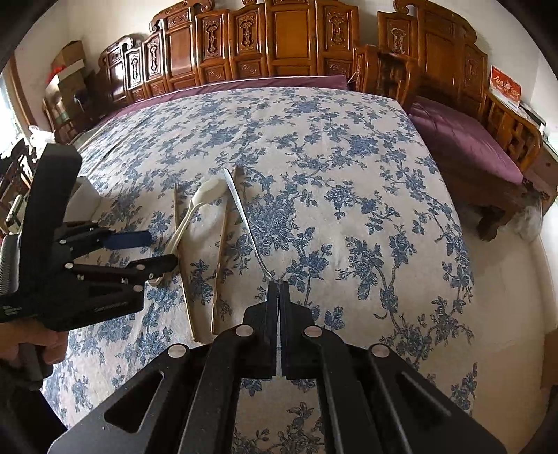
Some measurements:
> If I'm looking through this camera, how far away is point (196, 264)?
approximately 195 mm
> Could you estimate how far point (382, 294) is from the camera?
approximately 163 mm
> Camera distance of point (394, 286)?
approximately 166 mm
> which is deeper point (430, 251) or point (411, 208)
point (411, 208)
> How far from the camera would you say point (339, 194) is?
approximately 230 mm
> Given 100 mm, is point (401, 271) nearer the camera than that?
no
